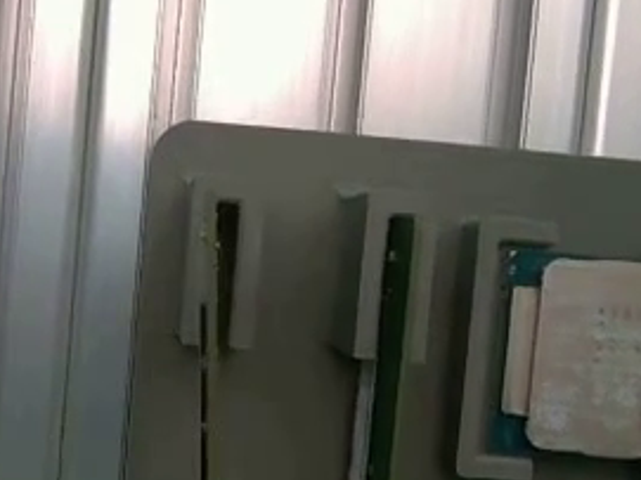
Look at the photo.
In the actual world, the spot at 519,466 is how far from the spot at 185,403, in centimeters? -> 7.5 cm
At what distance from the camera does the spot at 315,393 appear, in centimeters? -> 21.7 cm
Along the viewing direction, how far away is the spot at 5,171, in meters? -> 0.215 m
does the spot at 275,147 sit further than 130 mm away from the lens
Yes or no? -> yes
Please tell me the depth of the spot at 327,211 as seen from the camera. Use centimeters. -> 21.9 cm
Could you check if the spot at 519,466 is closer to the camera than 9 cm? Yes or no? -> no
